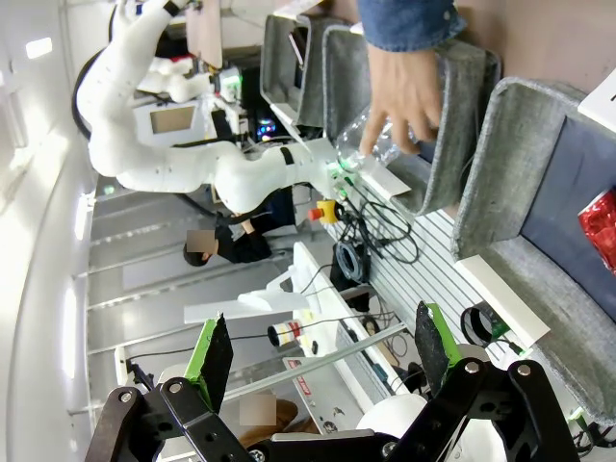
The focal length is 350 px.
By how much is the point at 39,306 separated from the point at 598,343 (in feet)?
10.78

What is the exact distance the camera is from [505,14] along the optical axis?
0.31m

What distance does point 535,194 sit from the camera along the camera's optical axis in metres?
0.35

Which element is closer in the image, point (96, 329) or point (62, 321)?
point (62, 321)

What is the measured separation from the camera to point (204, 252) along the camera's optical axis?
253.6 centimetres

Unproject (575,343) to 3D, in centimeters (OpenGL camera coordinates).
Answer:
(28.8, -11.4, -28.8)

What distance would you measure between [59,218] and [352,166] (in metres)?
3.62

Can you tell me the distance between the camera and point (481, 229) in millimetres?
392

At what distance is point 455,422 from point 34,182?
3614mm

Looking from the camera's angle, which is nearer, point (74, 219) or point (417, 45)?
point (417, 45)

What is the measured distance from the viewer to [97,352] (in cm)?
275.7

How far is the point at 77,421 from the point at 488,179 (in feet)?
10.58

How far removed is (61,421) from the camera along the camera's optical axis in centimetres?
199.1

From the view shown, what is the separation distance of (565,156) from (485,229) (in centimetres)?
13.6

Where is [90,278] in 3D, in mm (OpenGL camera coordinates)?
(-2383, -453, -3348)

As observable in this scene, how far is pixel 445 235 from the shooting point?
0.73 meters

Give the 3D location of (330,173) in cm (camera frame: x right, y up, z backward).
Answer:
(6.3, 17.5, -95.7)

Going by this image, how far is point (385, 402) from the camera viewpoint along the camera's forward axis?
40.0 centimetres

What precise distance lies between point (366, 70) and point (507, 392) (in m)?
0.58

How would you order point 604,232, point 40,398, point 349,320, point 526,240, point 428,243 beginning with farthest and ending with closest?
point 40,398 → point 349,320 → point 428,243 → point 526,240 → point 604,232

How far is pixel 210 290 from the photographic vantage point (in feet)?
11.32

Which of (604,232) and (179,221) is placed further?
(179,221)

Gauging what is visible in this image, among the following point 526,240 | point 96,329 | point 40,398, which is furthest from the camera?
point 96,329
